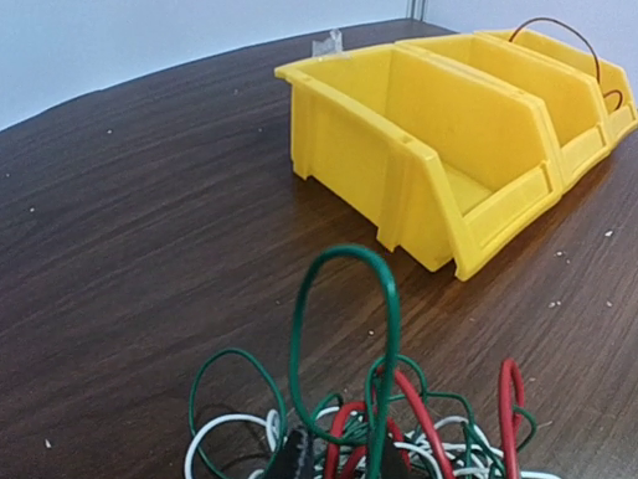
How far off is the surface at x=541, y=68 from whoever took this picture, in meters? I'd say 0.320 meters.
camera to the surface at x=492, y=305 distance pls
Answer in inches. Approximately 8.6 inches.
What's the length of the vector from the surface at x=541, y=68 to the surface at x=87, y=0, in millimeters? The distance is about 512 millimeters.
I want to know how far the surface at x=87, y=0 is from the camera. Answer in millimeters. Around 401 millimeters.
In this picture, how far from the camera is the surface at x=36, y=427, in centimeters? The surface at x=36, y=427 sits about 16.0 centimeters away.
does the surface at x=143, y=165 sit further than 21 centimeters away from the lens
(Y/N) Y
